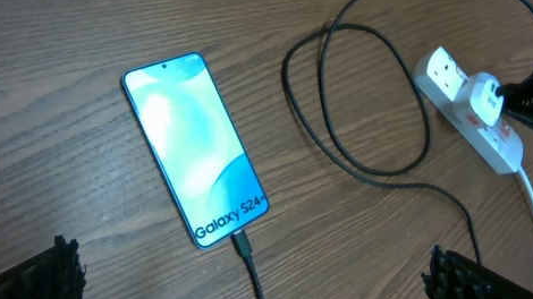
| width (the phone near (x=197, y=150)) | 7.3 centimeters |
